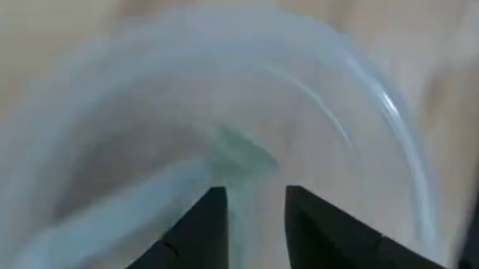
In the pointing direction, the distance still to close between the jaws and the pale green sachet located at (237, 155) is 3 cm.
